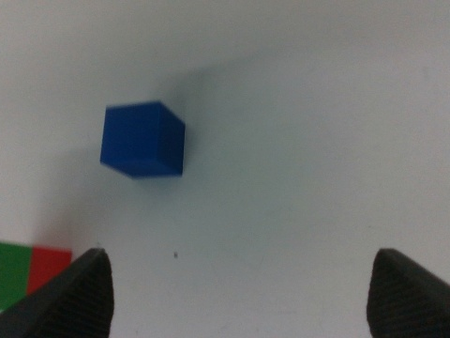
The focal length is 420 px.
How far should you strafe to line up with the blue cube @ 143,130? Tell me briefly.
Answer: About 6.5cm left.
Along the tool's pointing axis, how far past the tip is the blue cube @ 143,130? Tell me briefly.
Answer: 22.5cm.
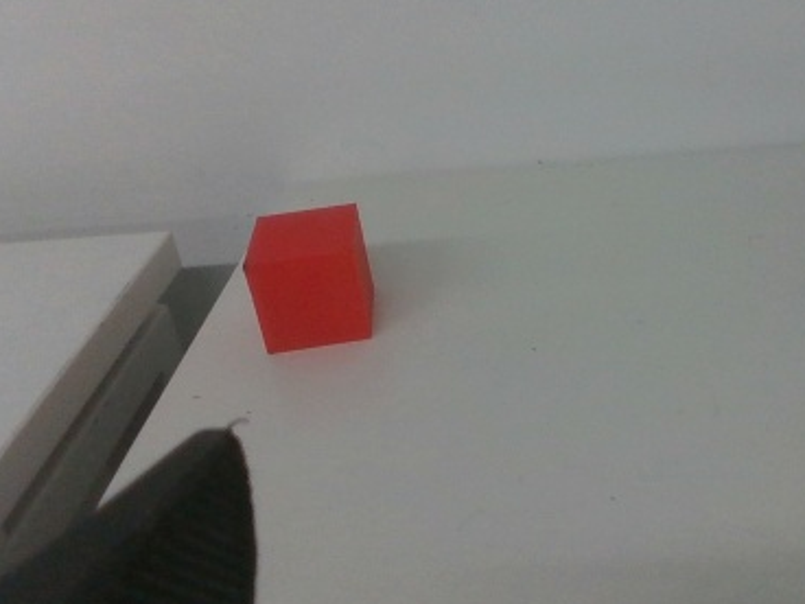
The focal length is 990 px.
How far should you strafe to line up with the red cube @ 305,263? Tell me briefly.
Answer: About 10.4cm left.
Along the tool's pointing axis, how far past the tip is the red cube @ 305,263? Tell me briefly.
Answer: 32.5cm.
